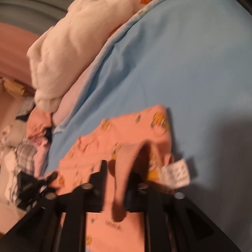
**Question:** The surface at (138, 72) vs the surface at (67, 54): is the first one nearer the camera?
(a) No
(b) Yes
**Answer:** b

**Question:** How far off is the surface at (196, 191) from whoever took this picture?
(a) 38 millimetres
(b) 78 millimetres
**Answer:** b

**Question:** From the camera, how far is the surface at (150, 67)?
(a) 356 millimetres
(b) 177 millimetres
**Answer:** b

**Question:** Work out how far the surface at (101, 73) is from the surface at (67, 54).
(a) 189 millimetres
(b) 127 millimetres
**Answer:** b

